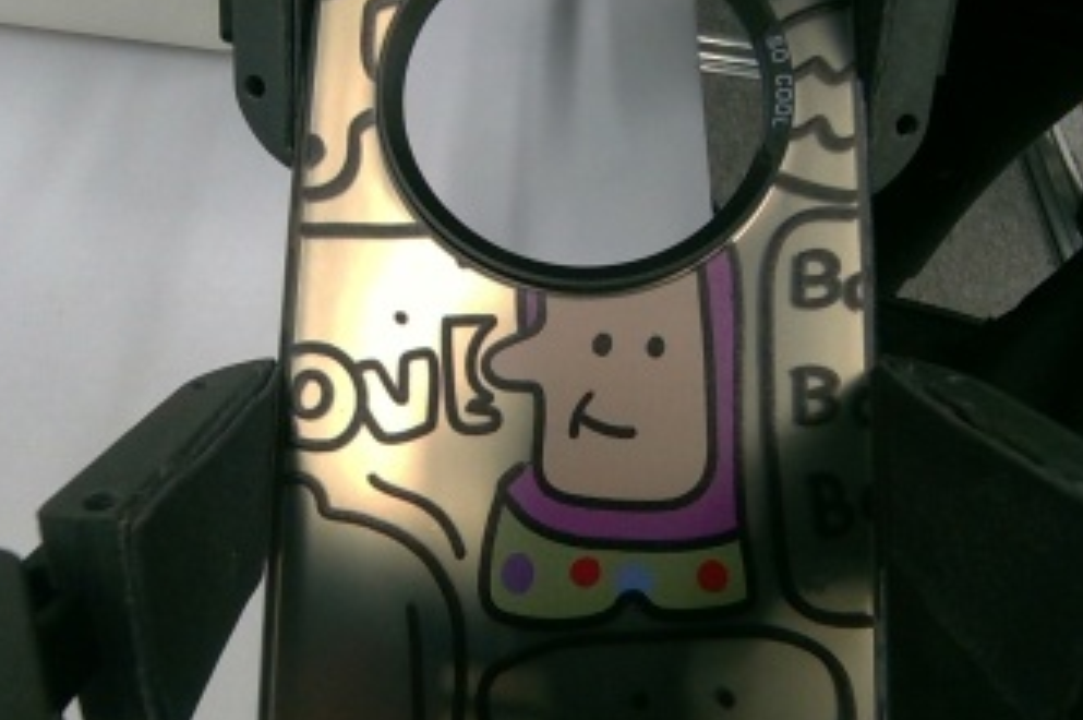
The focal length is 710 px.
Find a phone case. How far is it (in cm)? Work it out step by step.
Location: (570, 558)
Opposite edges: (283, 353), (868, 353)
Size in pixels = 868 − 283 = 585 px
Physical size ≈ 7.1 cm
Distance from the camera = focal length × physical size ÷ size in pixels = 710 × 7.1 ÷ 585 = 8.6 cm
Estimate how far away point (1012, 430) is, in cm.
6.7
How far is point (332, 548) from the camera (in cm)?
8.3
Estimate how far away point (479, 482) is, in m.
0.084
